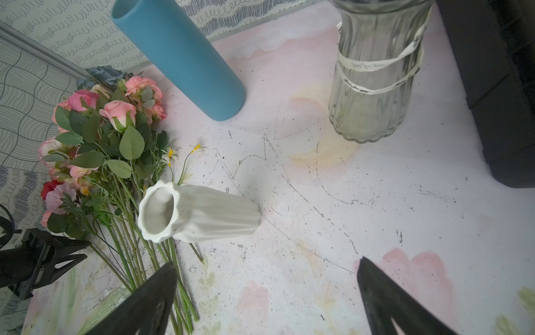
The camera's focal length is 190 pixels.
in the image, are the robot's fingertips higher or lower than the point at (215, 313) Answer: higher
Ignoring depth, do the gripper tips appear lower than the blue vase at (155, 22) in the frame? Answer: yes
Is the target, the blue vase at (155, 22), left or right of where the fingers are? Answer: left
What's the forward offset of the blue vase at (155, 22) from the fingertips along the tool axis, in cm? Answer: 21.0
